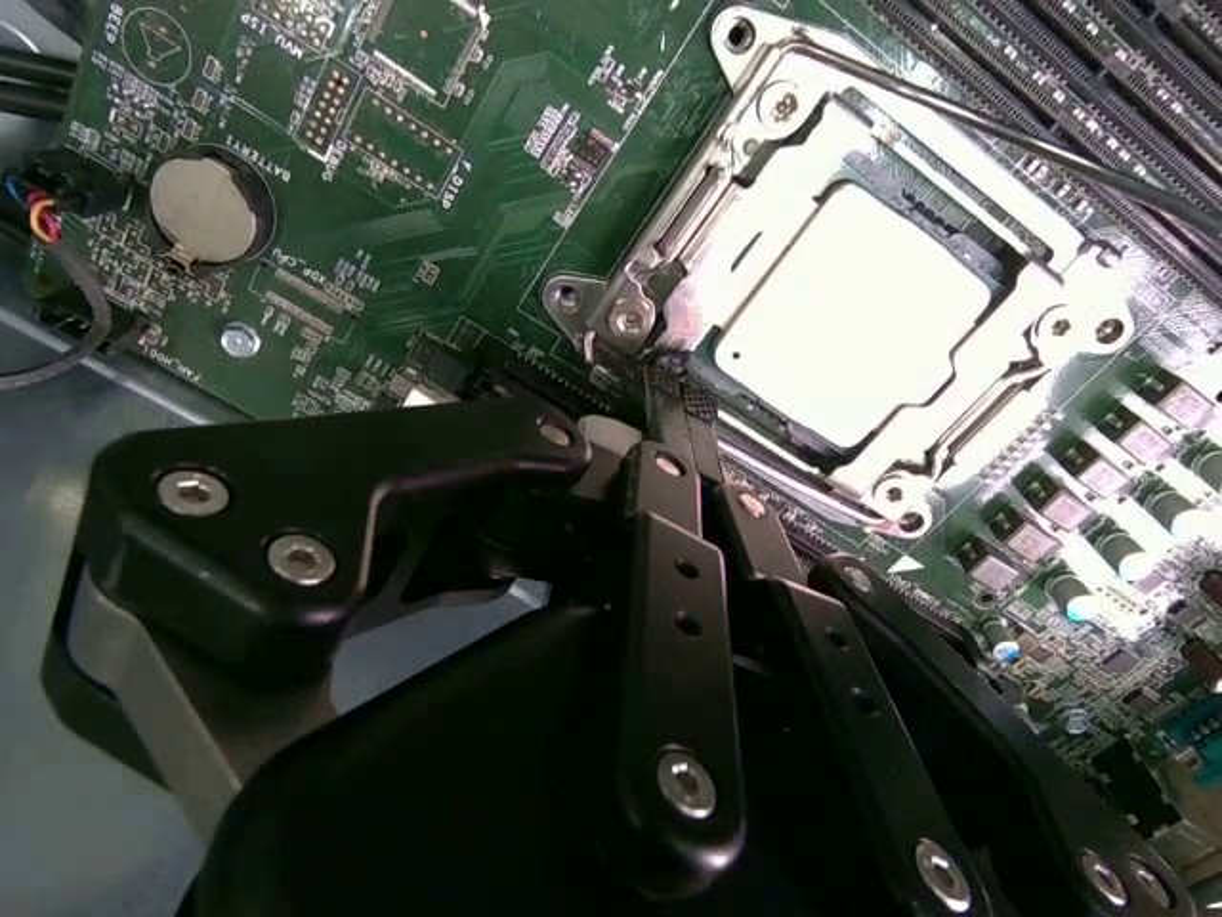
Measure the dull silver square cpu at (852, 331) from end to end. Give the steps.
Actual size ≈ 4.2 cm
Edges: (788, 416), (926, 235)
Size in the image = √((926 - 788)² + (416 - 235)²) = 228 px
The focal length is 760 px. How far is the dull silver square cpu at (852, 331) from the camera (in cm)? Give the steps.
Depth = focal length × actual size / size in the image = 760 × 4.2 / 228 = 14.0 cm
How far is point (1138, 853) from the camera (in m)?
0.082
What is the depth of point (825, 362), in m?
0.148
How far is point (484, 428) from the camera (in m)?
0.107
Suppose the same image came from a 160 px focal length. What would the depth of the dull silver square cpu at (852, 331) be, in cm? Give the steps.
Depth = focal length × actual size / size in the image = 160 × 4.2 / 228 = 2.9 cm
